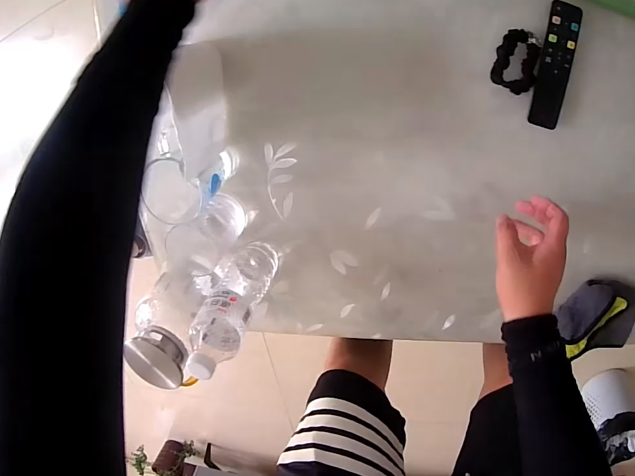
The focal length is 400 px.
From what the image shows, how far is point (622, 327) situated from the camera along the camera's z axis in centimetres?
47.1

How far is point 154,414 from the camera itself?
1871mm

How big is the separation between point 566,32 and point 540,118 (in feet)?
0.36

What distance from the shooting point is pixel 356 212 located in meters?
0.52

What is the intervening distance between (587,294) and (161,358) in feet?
1.88

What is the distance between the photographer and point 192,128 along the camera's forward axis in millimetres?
390

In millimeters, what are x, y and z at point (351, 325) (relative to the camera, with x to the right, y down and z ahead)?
(52, 137, 610)

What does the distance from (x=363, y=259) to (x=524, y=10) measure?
38.6 centimetres

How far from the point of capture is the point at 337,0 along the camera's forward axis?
390 mm

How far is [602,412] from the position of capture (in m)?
0.88

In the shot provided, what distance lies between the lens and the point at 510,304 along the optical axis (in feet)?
1.15

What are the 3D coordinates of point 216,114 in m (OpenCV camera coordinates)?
(-0.122, -0.150, 0.453)

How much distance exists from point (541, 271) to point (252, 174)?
36.8cm

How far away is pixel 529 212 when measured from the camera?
0.40m

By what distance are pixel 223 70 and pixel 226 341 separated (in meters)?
0.33

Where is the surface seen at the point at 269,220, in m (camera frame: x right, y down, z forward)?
(-0.066, -0.024, 0.548)

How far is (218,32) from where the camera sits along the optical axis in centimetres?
42.9
